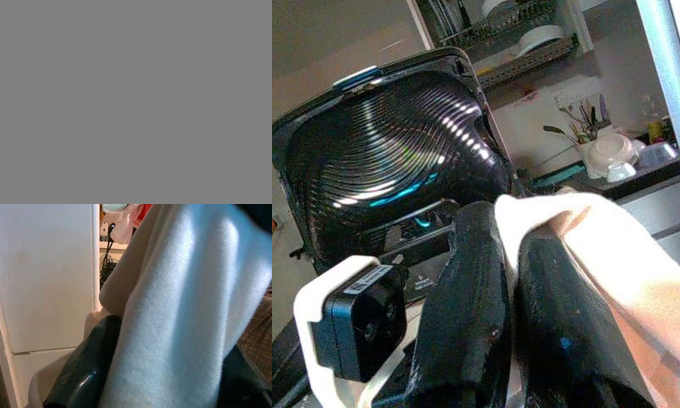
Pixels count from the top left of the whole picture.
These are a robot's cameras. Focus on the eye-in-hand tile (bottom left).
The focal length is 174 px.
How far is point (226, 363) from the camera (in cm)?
5.7
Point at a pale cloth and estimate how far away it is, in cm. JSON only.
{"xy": [170, 310], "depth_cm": 5.6}
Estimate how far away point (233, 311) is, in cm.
6.1
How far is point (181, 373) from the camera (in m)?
0.056
